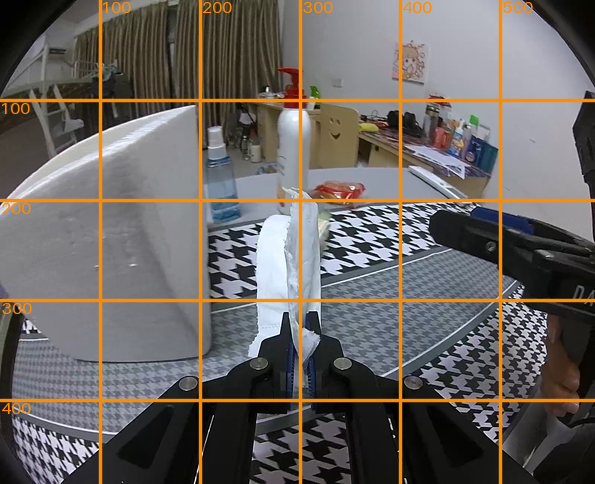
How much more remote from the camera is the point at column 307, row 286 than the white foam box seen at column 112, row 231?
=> 5.2 cm.
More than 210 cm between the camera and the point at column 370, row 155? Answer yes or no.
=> No.
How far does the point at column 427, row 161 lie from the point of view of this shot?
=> 65.0 cm.
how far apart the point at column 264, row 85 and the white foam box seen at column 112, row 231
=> 385.8 cm.
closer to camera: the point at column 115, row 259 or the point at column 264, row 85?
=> The point at column 115, row 259.
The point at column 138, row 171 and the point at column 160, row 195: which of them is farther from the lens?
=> The point at column 160, row 195.
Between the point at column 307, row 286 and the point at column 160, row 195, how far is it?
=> 9.0 cm.
